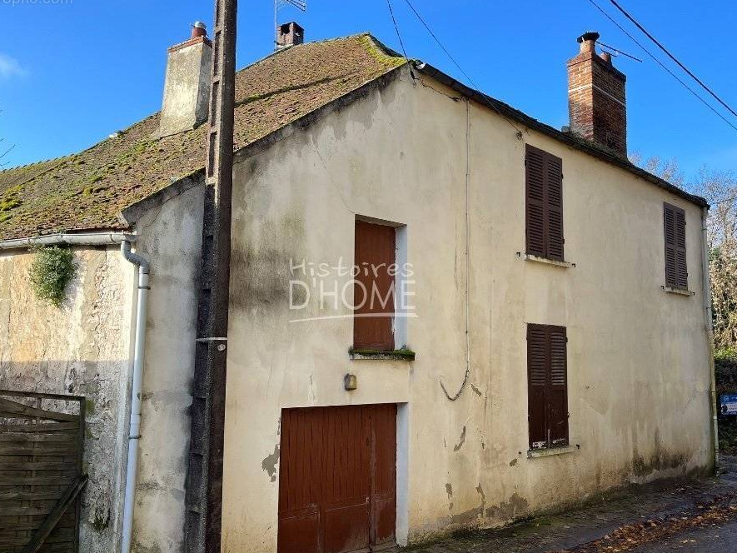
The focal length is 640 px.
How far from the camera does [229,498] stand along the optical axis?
606cm

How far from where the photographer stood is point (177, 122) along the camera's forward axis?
940 cm

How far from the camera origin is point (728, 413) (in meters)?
18.4

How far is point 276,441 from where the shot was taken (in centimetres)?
653

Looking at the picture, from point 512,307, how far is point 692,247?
6982 millimetres

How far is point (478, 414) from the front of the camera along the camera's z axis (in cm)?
879

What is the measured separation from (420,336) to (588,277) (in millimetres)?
4368

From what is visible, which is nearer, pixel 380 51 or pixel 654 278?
pixel 380 51

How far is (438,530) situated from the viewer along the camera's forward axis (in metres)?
8.08

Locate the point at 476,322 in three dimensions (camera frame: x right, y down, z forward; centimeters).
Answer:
(151, 65, 898)

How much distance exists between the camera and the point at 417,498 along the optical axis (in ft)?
25.8

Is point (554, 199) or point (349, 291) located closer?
point (349, 291)

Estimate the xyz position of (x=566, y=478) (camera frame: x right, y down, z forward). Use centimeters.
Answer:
(312, 318, 1011)

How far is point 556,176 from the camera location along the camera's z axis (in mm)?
10781

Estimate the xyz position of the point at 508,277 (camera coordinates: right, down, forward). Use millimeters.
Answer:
(2083, 20, 9606)

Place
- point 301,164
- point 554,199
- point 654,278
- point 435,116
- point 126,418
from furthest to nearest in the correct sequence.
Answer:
point 654,278
point 554,199
point 435,116
point 301,164
point 126,418

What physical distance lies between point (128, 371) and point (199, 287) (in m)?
1.01

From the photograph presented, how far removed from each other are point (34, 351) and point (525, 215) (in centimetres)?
707

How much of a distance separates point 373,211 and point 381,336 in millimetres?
1526

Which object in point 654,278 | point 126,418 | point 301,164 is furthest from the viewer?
point 654,278

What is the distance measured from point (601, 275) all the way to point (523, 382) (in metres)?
3.03

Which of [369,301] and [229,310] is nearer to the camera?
[229,310]

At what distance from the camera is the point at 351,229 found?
746cm
